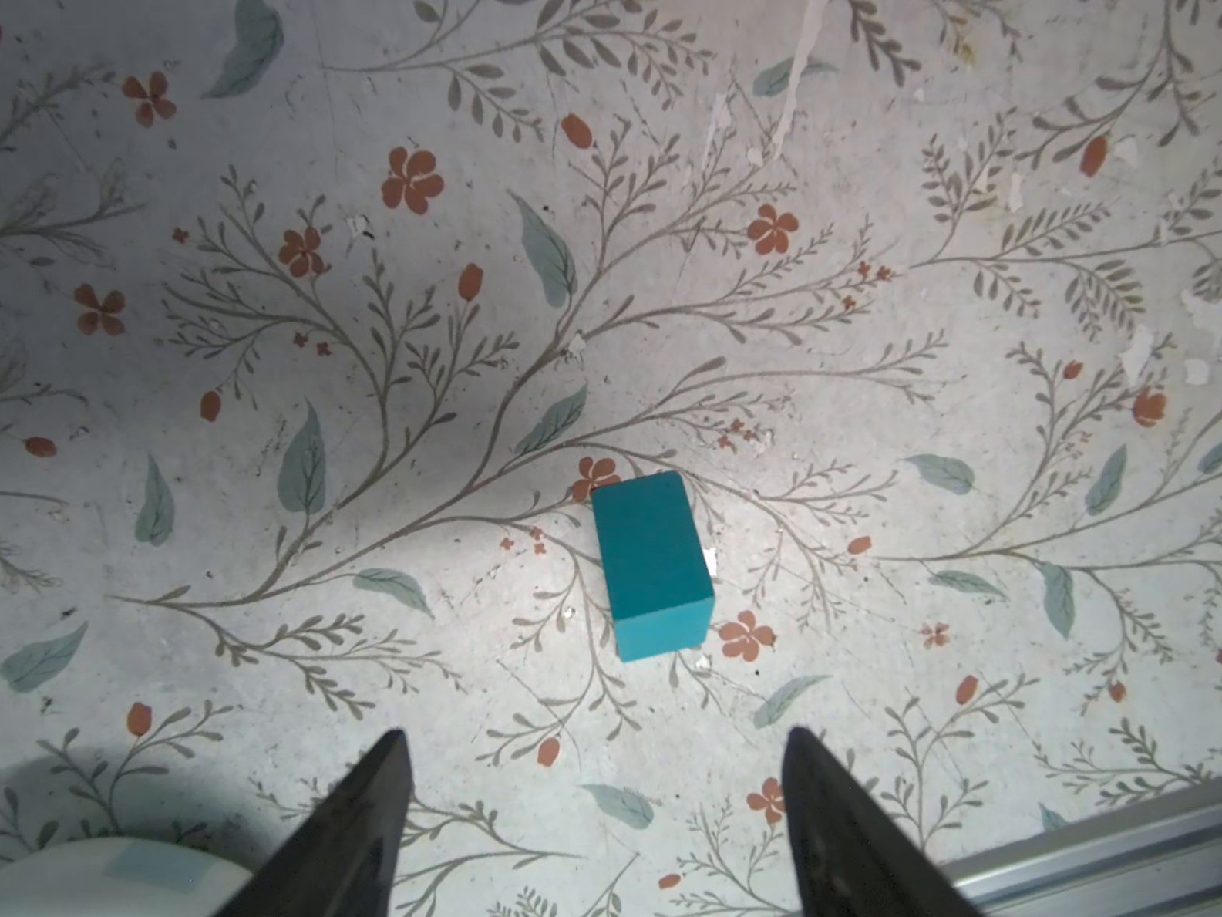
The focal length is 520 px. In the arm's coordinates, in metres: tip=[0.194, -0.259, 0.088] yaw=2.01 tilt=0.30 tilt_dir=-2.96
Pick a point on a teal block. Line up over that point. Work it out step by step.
Teal block: pixel (658, 583)
Going straight down, the gripper lands at: (571, 585)
Offset right in the picture ≈ 0.024 m
Offset up in the picture ≈ 0.010 m
Picture right, in the arm's axes = (cos(yaw), sin(yaw)) = (cos(2.01), sin(2.01)) = (-0.425, 0.905)
Picture up, in the arm's axes = (-sin(yaw), cos(yaw)) = (-0.905, -0.425)
Move = offset right * picture right + offset up * picture up = 0.024 * (-0.425, 0.905) + 0.010 * (-0.905, -0.425) = (-0.019, 0.017) m
Target = tip + move = (0.194, -0.259) + (-0.019, 0.017) = (0.175, -0.242) m
Length of the move = sqrt((-0.019)^2 + 0.017^2) = 0.025 m
Lined up to begin with (within 0.02 m)? 0.025 >= 0.02, so no
